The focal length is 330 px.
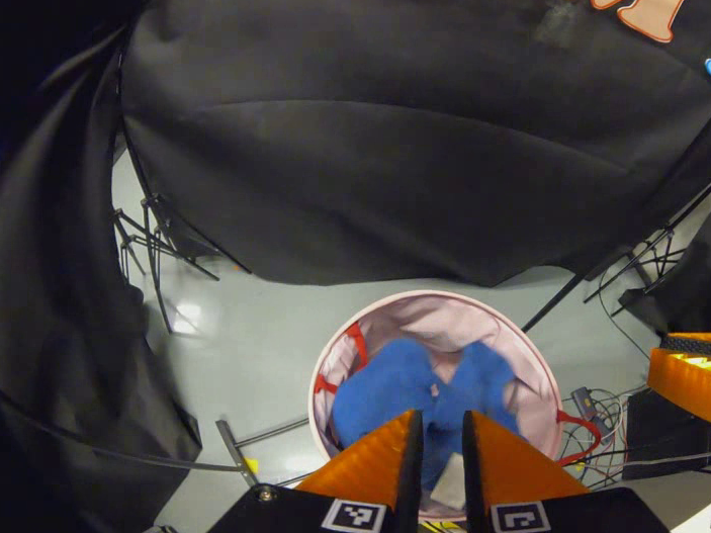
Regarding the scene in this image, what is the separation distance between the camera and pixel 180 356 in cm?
92.4

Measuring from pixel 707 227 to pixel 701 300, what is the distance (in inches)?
10.24

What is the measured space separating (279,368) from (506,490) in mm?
901

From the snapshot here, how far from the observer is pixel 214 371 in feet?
2.935

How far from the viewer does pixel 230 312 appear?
98.3 cm

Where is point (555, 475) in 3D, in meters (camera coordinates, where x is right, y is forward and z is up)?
(0.058, 0.067, -0.077)

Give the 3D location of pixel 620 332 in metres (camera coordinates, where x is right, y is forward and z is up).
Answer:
(0.920, 0.837, -0.261)

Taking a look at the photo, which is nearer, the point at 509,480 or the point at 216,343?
the point at 509,480

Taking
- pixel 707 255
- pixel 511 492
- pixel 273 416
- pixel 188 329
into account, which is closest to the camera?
pixel 511 492

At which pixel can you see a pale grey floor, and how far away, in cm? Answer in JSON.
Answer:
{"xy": [246, 344], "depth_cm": 92.9}

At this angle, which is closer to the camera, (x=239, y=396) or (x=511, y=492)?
(x=511, y=492)

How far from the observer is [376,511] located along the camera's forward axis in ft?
0.203

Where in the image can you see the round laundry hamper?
[327,363]

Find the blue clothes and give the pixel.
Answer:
(418, 393)

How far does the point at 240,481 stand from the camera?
0.721 metres

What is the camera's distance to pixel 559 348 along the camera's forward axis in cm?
84.4

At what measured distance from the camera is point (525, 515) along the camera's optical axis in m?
0.048

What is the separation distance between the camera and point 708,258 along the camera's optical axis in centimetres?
41.7

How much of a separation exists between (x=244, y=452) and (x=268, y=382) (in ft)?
0.864

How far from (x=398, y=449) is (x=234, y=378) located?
0.921m
